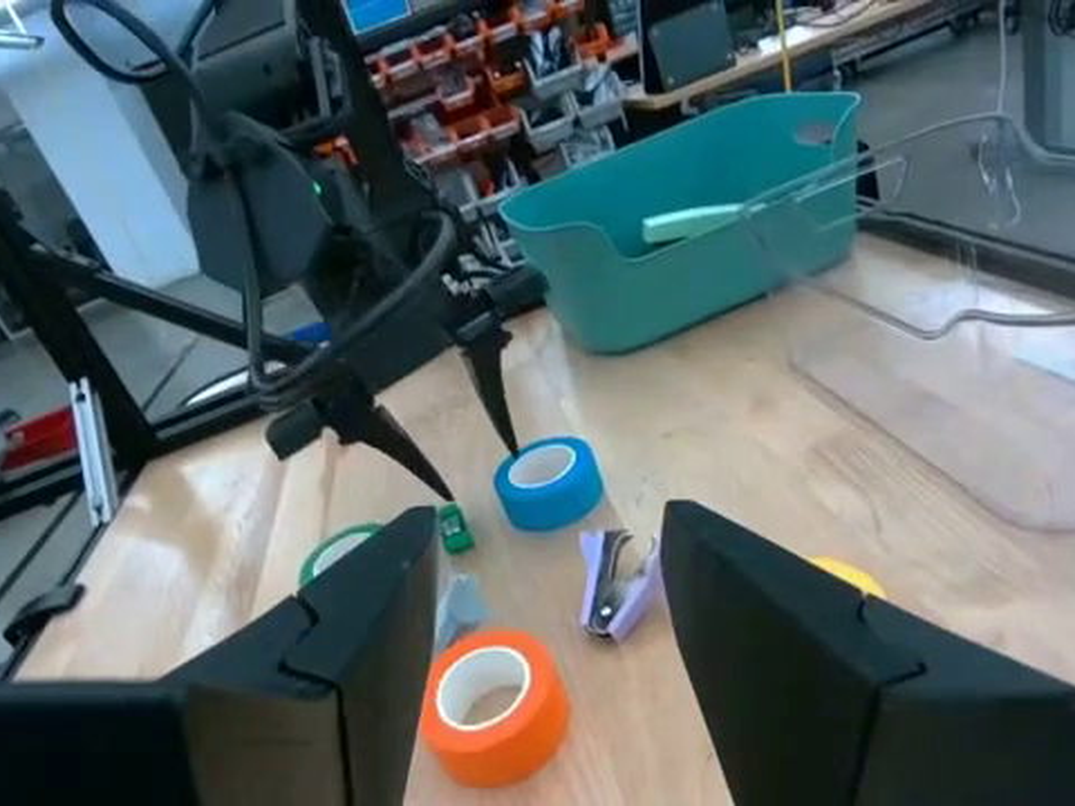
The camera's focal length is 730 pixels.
the orange tape located at (498, 751) observed depth	28 cm
the blue tape roll located at (547, 480)_width	6 cm
line length the orange tape located at (498, 751) to the blue tape roll located at (547, 480)	20 cm
